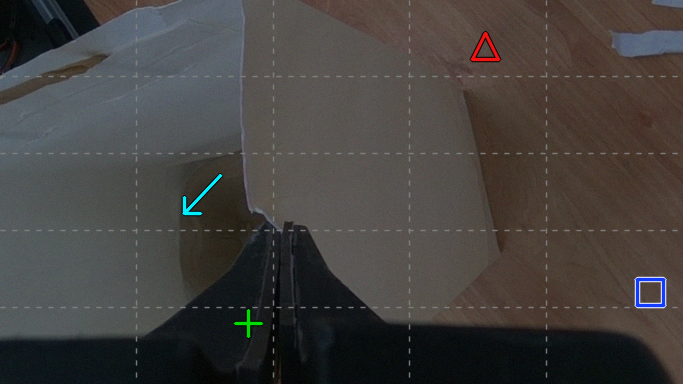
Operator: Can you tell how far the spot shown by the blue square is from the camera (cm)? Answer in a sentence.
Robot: The estimated depth of the spot shown by the blue square from the camera is 35.1 centimetres.
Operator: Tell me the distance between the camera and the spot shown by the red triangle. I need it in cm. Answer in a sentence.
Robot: Looking through the camera, the spot shown by the red triangle is about 37.2 centimetres away.
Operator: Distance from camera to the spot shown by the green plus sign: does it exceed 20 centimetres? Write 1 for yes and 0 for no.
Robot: 0
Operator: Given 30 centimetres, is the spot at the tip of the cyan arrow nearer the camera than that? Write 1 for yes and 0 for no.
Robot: 0
